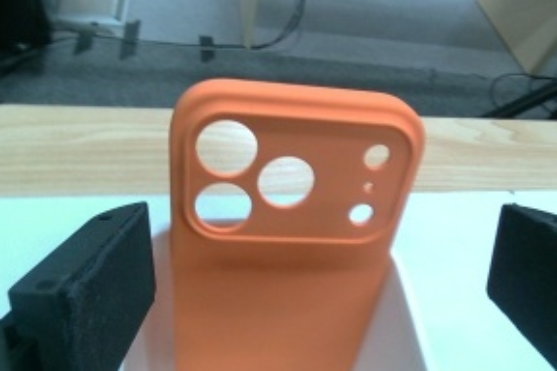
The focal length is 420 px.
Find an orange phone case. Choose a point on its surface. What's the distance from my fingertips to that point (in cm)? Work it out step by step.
Where the fingertips would meet: pixel (315, 227), depth ~ 11.2 cm
Orange phone case: pixel (279, 275), depth ~ 14.9 cm
Forward = object depth - fingertip depth = 14.9 - 11.2 = 3.7 cm
Right of the fingertips ~ -1.0 cm
Down from the fingertips ~ 1.7 cm
Straight-line distance = sqrt(forward**2 + right**2 + down**2) = sqrt(3.7**2 + (-1.0)**2 + 1.7**2) = 4.2 cm
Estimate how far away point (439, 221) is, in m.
0.299
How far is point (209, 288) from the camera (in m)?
0.150
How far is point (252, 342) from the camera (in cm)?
16.9
